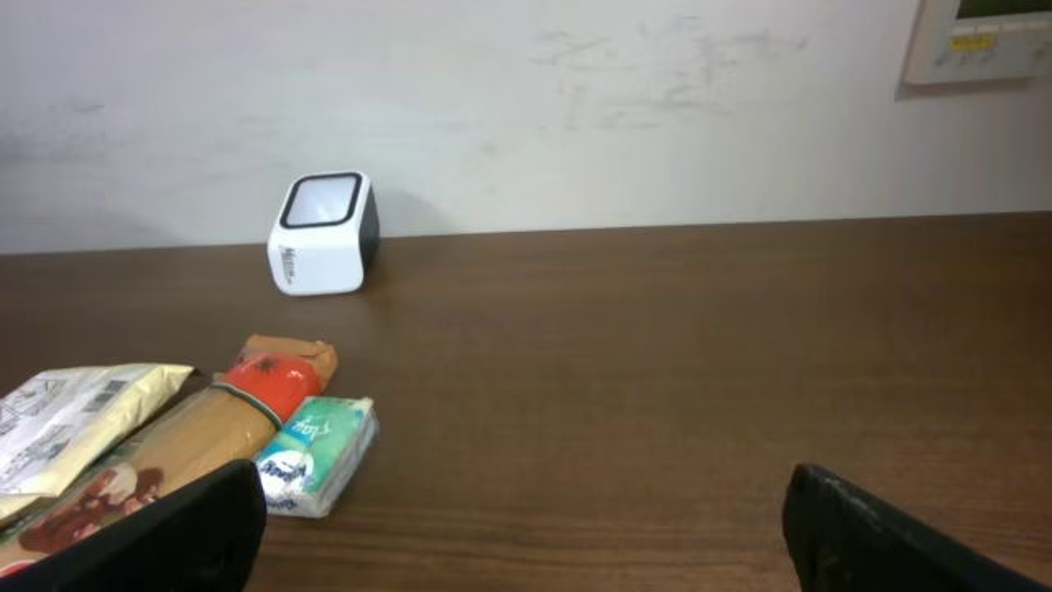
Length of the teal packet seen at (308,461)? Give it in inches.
3.0 inches
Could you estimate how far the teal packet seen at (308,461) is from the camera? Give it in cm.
29.9 centimetres
